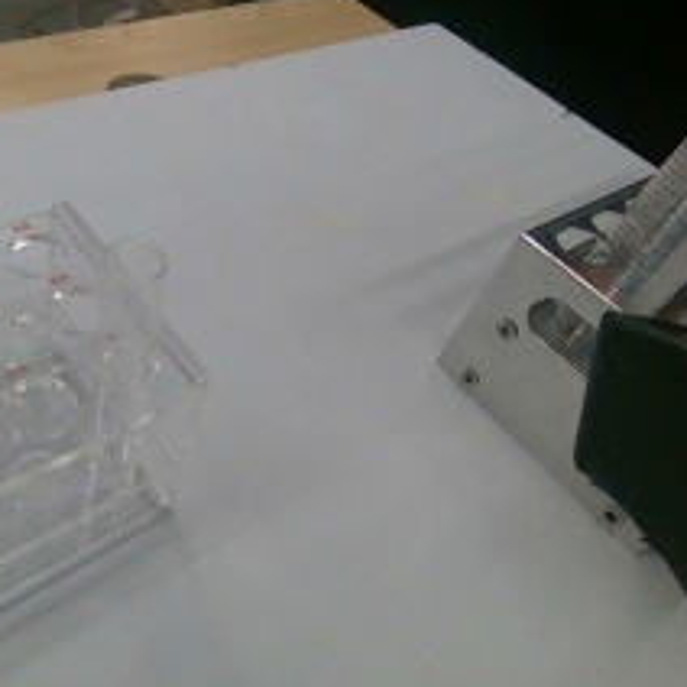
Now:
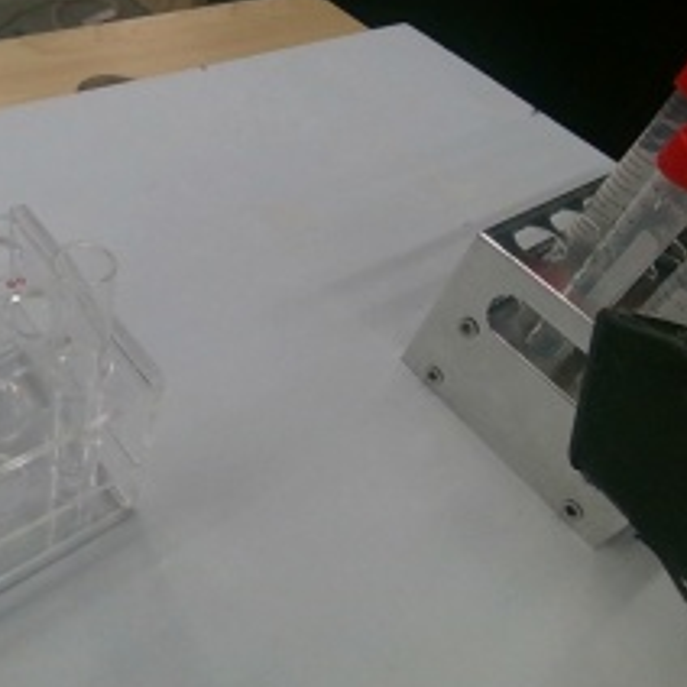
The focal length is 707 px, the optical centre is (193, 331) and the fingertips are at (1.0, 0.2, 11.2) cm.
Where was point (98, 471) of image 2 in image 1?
[136, 470]
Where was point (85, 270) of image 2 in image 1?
[132, 267]
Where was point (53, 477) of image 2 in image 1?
[91, 476]
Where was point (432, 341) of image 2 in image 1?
[469, 344]
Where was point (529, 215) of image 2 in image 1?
[571, 217]
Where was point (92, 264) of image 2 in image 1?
[140, 261]
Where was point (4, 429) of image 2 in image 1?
[48, 426]
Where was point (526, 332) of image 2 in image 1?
[566, 335]
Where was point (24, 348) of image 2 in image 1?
[61, 345]
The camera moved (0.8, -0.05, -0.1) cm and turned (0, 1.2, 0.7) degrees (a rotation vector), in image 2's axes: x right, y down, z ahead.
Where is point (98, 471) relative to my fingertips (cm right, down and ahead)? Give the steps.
In image 1: (136, 470)
Lens distortion: small
With the camera's turn undone = (136, 470) rotated by (0, -1.2, -0.7) degrees = (123, 471)
Parallax in x = 123 - 98 = 25 px
Pixels from centre = 123 - 193 = -70 px
Depth = (focal length * move right - pixels from centre * move ahead) / parallax = (707 * 0.8 - (-70) * (-0.1)) / 25 = (565.6 - 7) / 25 = 558.6 / 25 = 22.3 cm
Right of the camera = (x - centre x) * depth / focal length = (98 - 193) * 22.3 / 707 = -3.0 cm
Down from the camera = (y - centre y) * depth / focal length = (471 - 331) * 22.3 / 707 = 4.4 cm
From the fingertips = (right, down, depth) - fingertips = (-3.0, 4.4, 22.3) - (1.0, 0.2, 11.2) = (-4.0, 4.2, 11.1) cm
If I closed now, would that point be between the fingertips? no
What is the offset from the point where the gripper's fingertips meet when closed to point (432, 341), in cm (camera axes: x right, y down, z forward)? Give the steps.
In image 1: (469, 344)
Lens distortion: small
With the camera's turn undone = (469, 344) rotated by (0, -1.2, -0.7) degrees = (452, 341)
Parallax in x = 452 - 432 = 20 px
Pixels from centre = 452 - 193 = 259 px
Depth = (focal length * move right - pixels from centre * move ahead) / parallax = (707 * 0.8 - 259 * (-0.1)) / 20 = (565.6 - (-25.9)) / 20 = 591.5 / 20 = 29.6 cm
Right of the camera = (x - centre x) * depth / focal length = (432 - 193) * 29.6 / 707 = 10.0 cm
Down from the camera = (y - centre y) * depth / focal length = (341 - 331) * 29.6 / 707 = 0.4 cm
From the fingertips = (right, down, depth) - fingertips = (10.0, 0.4, 29.6) - (1.0, 0.2, 11.2) = (9.0, 0.2, 18.4) cm
If I closed now, would that point be between the fingertips? no
